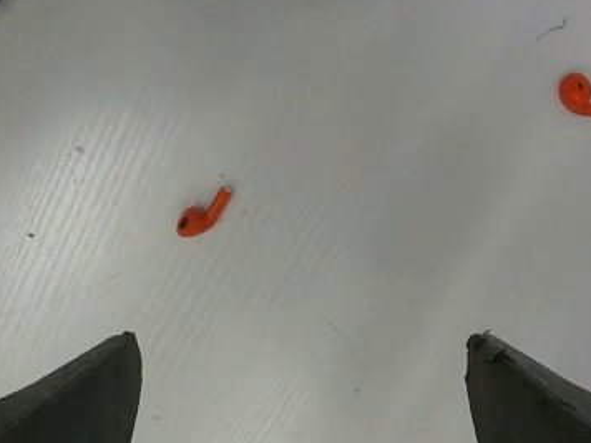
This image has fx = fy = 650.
The spot at (399, 218) is at a depth of 32 centimetres.
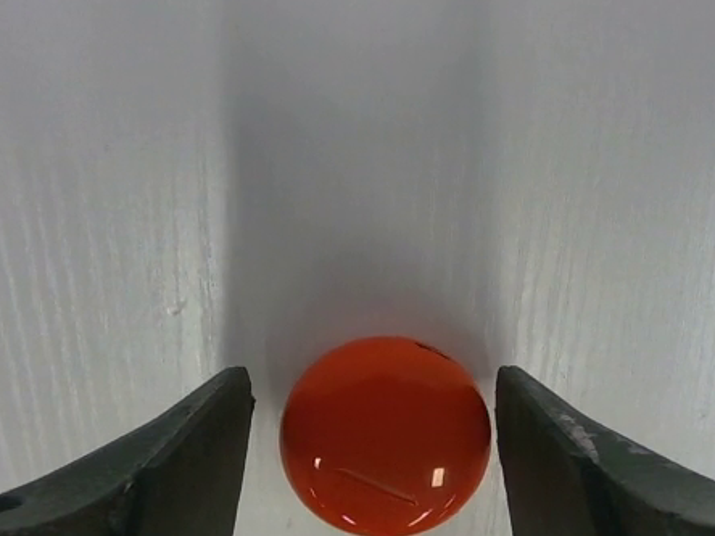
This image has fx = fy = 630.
The spot at (61, 298) is at a depth of 15 centimetres.
